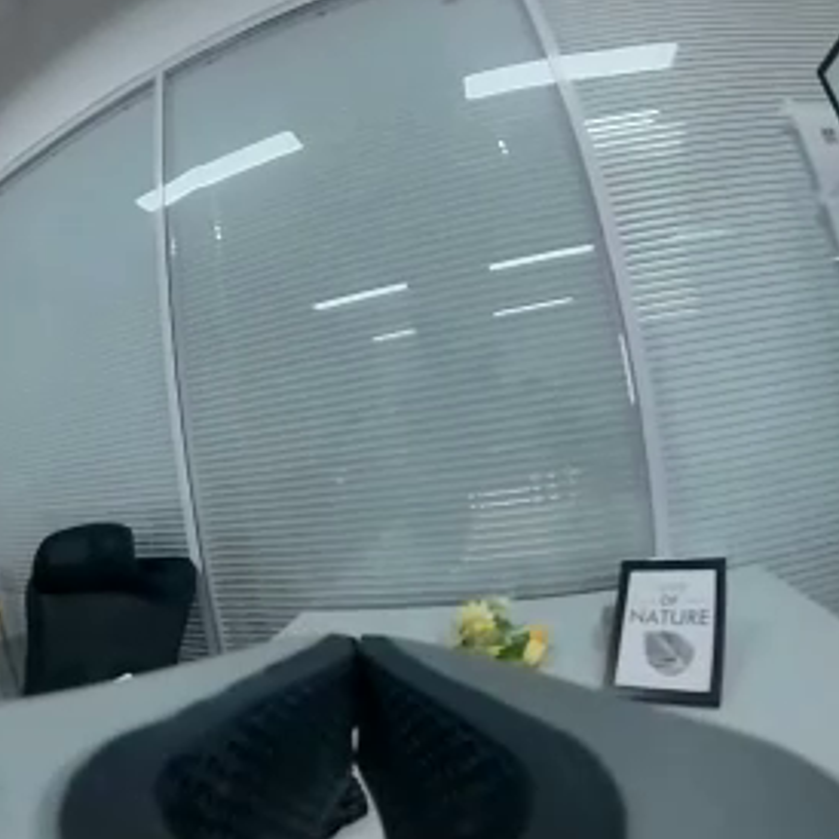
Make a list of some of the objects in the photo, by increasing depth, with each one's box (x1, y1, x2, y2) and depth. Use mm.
1. yellow flower: [456, 600, 496, 646], 677 mm
2. black office chair: [21, 524, 199, 695], 1048 mm

